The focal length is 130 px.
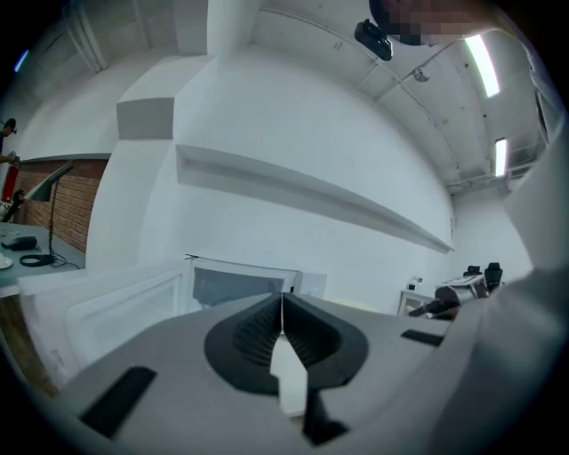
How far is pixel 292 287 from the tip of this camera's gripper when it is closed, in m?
0.347

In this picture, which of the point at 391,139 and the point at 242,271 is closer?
the point at 242,271

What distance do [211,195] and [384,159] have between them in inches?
55.40

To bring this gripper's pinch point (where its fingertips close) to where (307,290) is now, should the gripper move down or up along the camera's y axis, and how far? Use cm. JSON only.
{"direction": "down", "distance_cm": 14.6}

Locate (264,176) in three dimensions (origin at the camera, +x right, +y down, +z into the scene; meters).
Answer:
(-0.122, -0.315, 0.775)

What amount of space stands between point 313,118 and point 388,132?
1104mm

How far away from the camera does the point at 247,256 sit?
2.334ft

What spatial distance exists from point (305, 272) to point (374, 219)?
3.248 feet

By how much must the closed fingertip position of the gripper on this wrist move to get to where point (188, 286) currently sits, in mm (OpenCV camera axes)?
(-290, 119, 219)

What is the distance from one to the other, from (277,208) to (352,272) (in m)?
0.729

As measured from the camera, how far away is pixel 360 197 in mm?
839

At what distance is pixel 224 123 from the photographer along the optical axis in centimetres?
57.0

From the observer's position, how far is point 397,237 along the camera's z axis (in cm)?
116.3

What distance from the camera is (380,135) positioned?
1011mm

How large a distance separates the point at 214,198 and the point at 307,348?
0.768m

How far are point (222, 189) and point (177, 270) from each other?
546 mm

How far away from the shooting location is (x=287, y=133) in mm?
676

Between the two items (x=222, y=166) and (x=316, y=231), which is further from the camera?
(x=316, y=231)

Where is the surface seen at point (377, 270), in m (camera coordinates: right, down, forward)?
(0.821, 0.376, 1.022)

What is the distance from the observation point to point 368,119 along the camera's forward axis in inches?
38.97

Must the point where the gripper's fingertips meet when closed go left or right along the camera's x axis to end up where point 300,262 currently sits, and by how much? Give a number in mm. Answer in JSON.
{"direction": "right", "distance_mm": 92}

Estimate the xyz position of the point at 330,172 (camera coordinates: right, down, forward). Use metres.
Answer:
(0.269, -0.329, 0.737)

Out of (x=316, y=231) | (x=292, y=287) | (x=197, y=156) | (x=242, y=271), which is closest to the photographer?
(x=242, y=271)

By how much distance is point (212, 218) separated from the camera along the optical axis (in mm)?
669

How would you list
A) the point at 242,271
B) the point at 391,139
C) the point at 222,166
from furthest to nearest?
1. the point at 391,139
2. the point at 222,166
3. the point at 242,271

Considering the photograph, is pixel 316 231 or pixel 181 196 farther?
pixel 316 231

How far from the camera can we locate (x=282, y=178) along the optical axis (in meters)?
0.770
